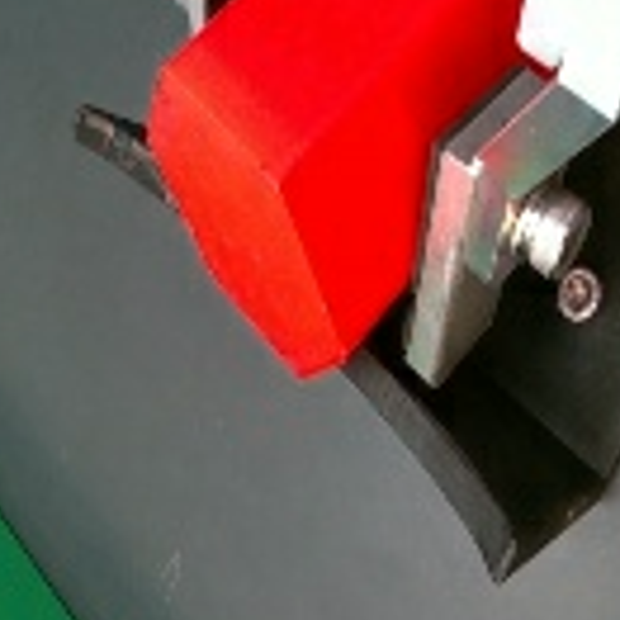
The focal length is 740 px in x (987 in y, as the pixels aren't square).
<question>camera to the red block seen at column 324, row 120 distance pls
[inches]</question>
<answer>About 4.4in.</answer>
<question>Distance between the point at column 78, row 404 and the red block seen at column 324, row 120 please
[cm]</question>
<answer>About 19.5cm.</answer>
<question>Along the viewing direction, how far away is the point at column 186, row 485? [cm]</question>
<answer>About 24.9cm.</answer>
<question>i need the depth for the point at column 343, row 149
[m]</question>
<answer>About 0.115m.</answer>
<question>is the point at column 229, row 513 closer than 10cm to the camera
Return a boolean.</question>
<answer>False</answer>
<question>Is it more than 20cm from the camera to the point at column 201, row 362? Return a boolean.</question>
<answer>True</answer>
